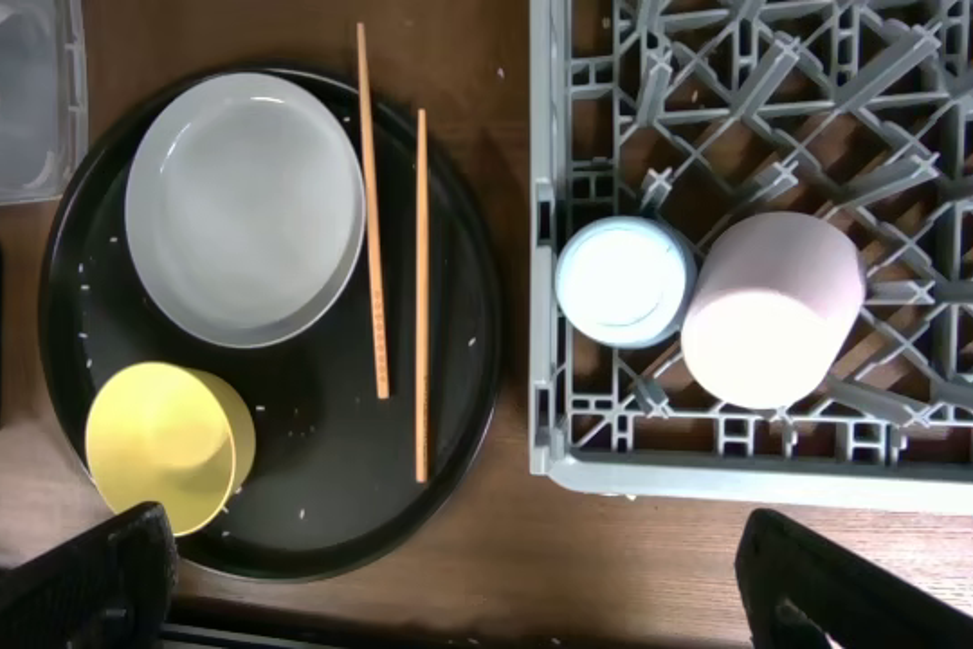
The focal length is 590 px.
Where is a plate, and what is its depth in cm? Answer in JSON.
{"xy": [245, 186], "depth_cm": 42.2}
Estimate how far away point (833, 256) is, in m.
0.254
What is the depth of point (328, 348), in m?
0.412
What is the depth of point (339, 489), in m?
0.415
